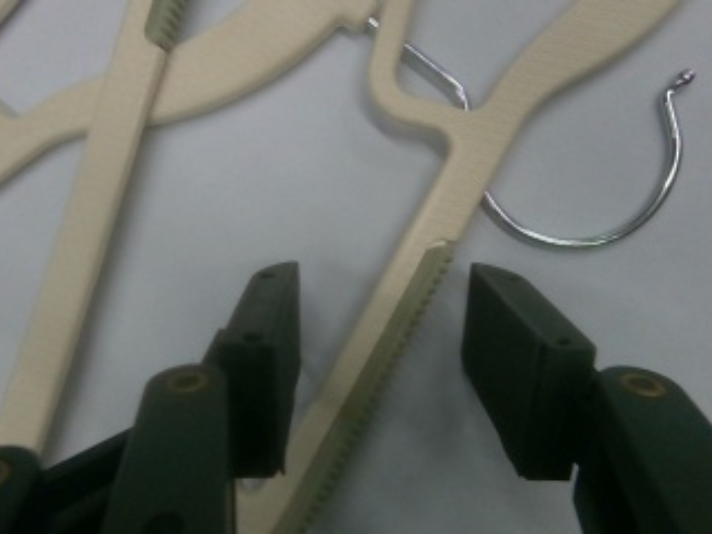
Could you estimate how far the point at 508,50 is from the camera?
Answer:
Roughly 113 millimeters.
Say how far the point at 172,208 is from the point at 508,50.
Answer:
Roughly 86 millimeters.
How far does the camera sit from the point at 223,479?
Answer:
Roughly 49 millimeters.
